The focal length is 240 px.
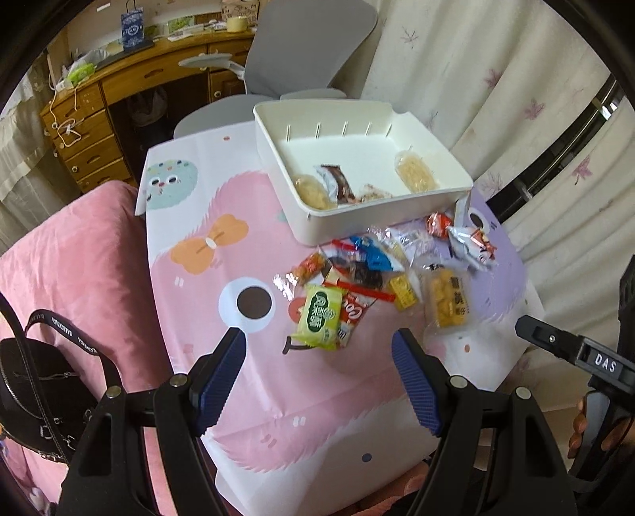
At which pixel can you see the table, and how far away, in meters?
(190, 222), 0.309 meters

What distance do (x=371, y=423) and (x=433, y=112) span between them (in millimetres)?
697

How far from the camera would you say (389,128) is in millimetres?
459

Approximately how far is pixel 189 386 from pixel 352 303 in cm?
23.2

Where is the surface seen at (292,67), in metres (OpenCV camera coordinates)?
(-0.082, -0.691, 0.625)

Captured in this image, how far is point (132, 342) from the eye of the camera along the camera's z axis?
348 mm

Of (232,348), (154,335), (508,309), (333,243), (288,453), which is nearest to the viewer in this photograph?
(232,348)

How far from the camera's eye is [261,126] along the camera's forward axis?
29.3 centimetres

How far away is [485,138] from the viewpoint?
1.280 ft

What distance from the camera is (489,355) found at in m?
0.305

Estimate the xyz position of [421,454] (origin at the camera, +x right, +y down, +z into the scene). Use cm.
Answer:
(13.8, 24.4, 23.0)

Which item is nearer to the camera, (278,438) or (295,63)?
(278,438)

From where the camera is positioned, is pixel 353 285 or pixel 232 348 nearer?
pixel 232 348

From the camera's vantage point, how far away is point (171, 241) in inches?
11.48

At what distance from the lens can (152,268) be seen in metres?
0.271

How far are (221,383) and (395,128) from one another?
55.2 centimetres

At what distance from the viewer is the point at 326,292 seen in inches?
10.48

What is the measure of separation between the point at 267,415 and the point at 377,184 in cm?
38.5
